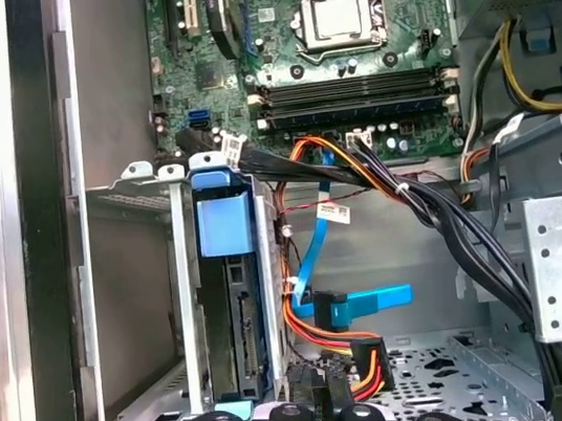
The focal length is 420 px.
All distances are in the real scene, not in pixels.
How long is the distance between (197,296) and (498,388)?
16.9cm

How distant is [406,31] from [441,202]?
158mm

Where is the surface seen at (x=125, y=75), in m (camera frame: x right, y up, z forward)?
(-0.113, 0.098, 0.306)

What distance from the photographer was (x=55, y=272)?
7.06 inches

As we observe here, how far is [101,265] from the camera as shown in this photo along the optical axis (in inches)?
9.47

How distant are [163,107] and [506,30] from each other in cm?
27.0

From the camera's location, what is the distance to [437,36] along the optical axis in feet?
1.055

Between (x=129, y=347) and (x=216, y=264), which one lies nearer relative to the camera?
(x=216, y=264)

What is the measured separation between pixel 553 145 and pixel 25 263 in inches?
10.01

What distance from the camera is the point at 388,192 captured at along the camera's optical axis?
0.271 m

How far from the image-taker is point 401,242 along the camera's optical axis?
1.104ft

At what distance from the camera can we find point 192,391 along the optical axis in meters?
0.190

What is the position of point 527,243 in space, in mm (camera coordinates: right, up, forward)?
(105, -14, 173)

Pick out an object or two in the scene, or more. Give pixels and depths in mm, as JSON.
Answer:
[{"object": "power connector", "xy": [366, 360], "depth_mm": 185}]

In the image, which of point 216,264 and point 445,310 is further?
point 445,310

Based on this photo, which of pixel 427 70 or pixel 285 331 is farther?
pixel 427 70

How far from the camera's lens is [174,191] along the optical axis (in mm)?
197

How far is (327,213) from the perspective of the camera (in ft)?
0.929
